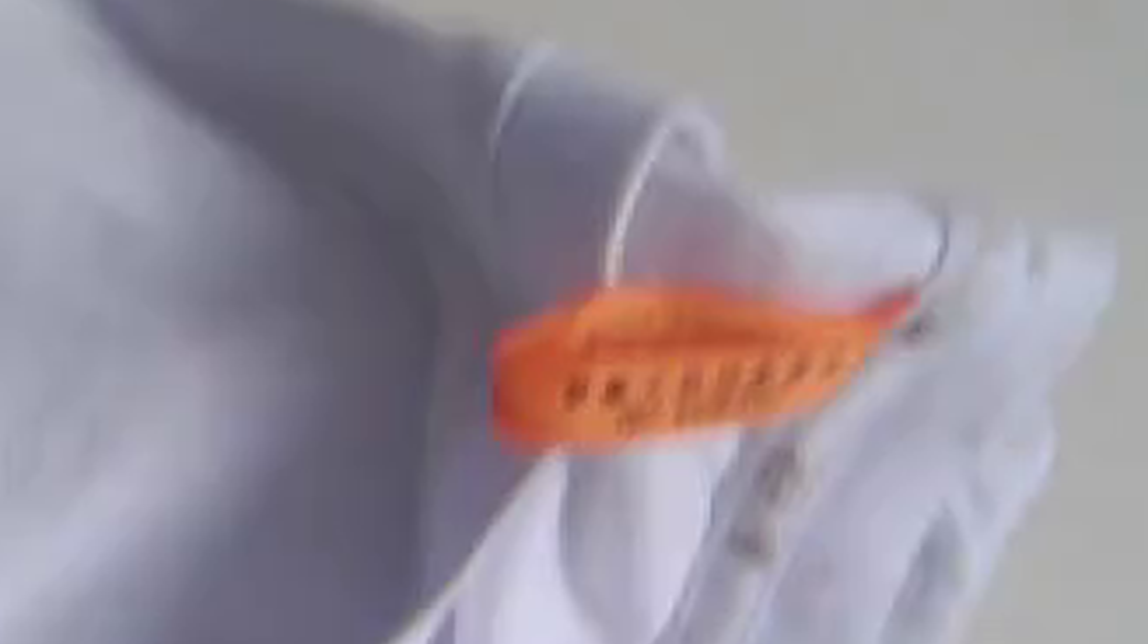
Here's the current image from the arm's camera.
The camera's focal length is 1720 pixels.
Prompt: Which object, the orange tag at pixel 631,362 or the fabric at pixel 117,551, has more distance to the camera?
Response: fabric

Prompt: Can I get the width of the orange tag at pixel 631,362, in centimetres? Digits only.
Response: 1.5

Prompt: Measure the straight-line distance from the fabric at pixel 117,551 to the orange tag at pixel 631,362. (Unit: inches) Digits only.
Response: 3.2

